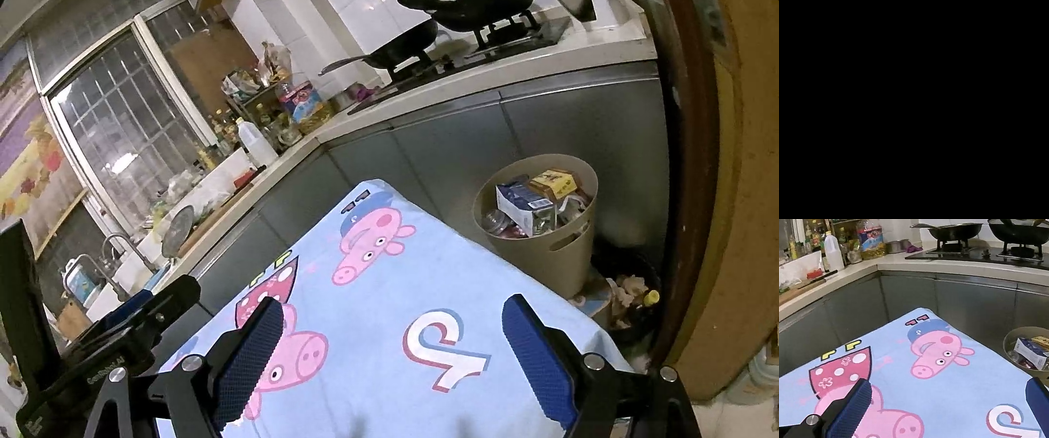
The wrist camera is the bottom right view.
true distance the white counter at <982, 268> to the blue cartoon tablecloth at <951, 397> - 532 millimeters
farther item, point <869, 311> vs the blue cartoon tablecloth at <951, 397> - Point <869, 311>
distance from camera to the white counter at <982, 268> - 684 millimeters
